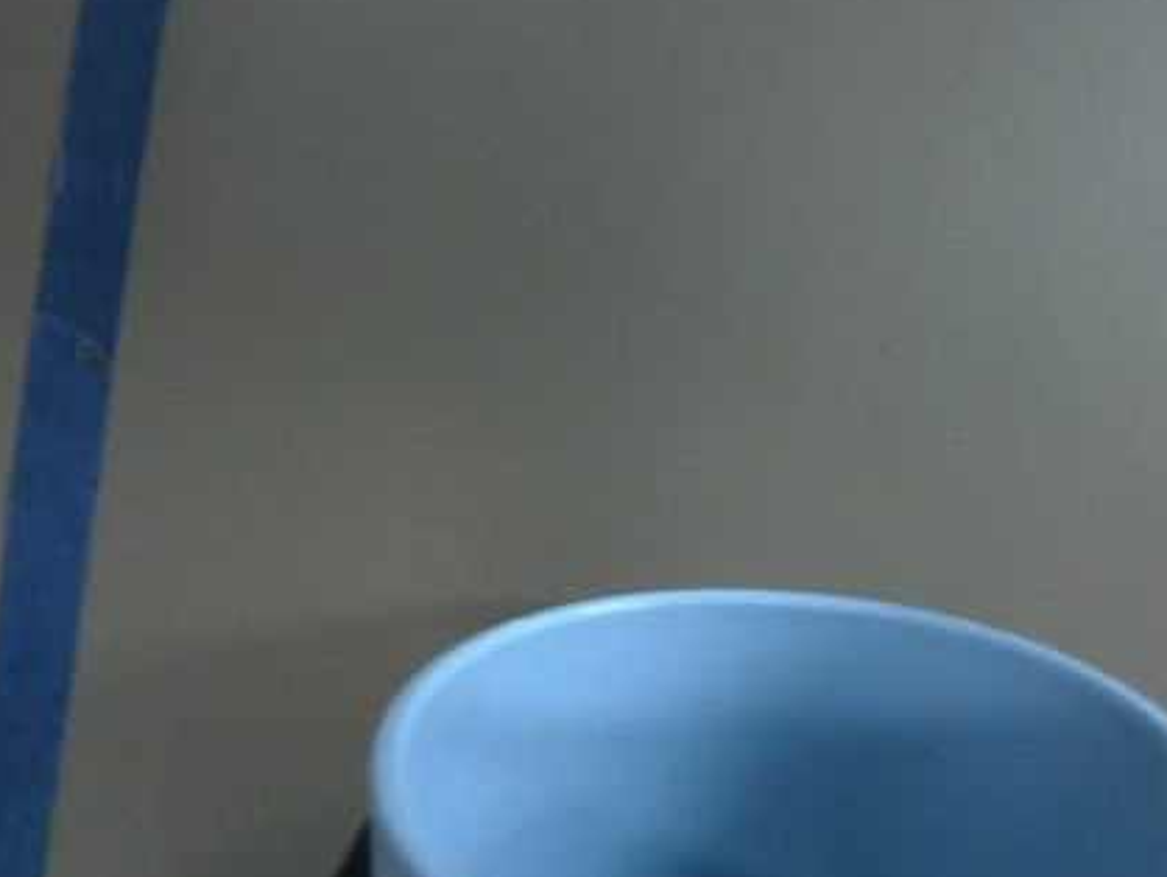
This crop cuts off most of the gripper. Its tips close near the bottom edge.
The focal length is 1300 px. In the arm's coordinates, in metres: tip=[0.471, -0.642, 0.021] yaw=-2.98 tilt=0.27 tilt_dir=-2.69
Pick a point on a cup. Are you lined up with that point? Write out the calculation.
Cup: pixel (690, 822)
Spot straight below the gripper: (758, 854)
Error right in the picture: about -0.008 m
Error up in the picture: about 0.004 m
Picture right, in the arm's axes = (cos(yaw), sin(yaw)) = (cos(-2.98), sin(-2.98)) = (-0.987, -0.161)
Picture up, in the arm's axes = (-sin(yaw), cos(yaw)) = (0.161, -0.987)
Move = error right * picture right + error up * picture up = -0.008 * (-0.987, -0.161) + 0.004 * (0.161, -0.987) = (0.009, -0.003) m
Goal = tip + move = (0.471, -0.642) + (0.009, -0.003) = (0.480, -0.645) m
Distance to move = sqrt(0.009^2 + (-0.003)^2) = 0.009 m
Lined up (within 0.02 m)? 0.009 < 0.02, so yes
